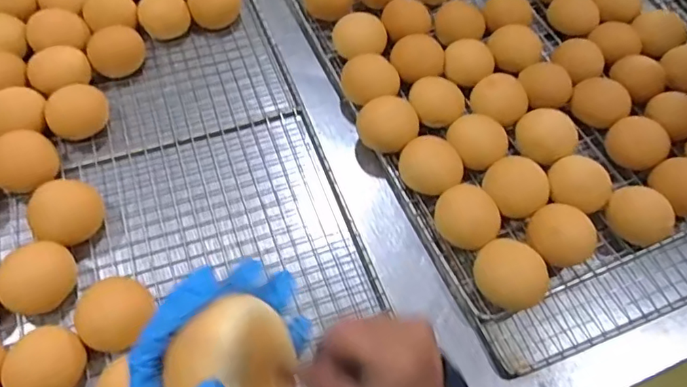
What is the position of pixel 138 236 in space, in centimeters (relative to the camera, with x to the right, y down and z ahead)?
(-24.4, 5.1, 63.1)

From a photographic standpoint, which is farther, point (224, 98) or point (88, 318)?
point (224, 98)

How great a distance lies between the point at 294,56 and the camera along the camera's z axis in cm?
79.0

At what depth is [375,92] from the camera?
738 mm

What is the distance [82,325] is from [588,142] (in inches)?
26.08

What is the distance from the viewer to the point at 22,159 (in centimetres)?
64.2

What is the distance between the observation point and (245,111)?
73.4cm

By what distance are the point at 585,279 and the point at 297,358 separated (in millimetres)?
462

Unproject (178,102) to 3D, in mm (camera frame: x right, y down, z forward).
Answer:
(-230, -126, 738)

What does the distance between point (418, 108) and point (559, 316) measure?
0.327 m

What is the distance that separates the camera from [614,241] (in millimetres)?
644

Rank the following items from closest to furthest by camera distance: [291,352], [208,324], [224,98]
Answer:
[208,324] → [291,352] → [224,98]

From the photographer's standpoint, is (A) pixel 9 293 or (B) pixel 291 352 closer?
(B) pixel 291 352

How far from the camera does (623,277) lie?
2.058ft

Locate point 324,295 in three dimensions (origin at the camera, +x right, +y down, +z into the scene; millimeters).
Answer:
(-21, 116, 606)

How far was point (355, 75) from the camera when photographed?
29.30 inches

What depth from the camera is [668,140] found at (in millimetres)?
681

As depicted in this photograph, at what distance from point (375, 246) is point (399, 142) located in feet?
0.461

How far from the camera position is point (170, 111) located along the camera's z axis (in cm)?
73.0

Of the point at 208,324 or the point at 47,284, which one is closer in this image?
the point at 208,324

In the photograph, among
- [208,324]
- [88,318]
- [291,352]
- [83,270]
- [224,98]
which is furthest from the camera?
[224,98]

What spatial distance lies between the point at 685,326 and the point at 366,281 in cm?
36.4

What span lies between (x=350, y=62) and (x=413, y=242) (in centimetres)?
27.6
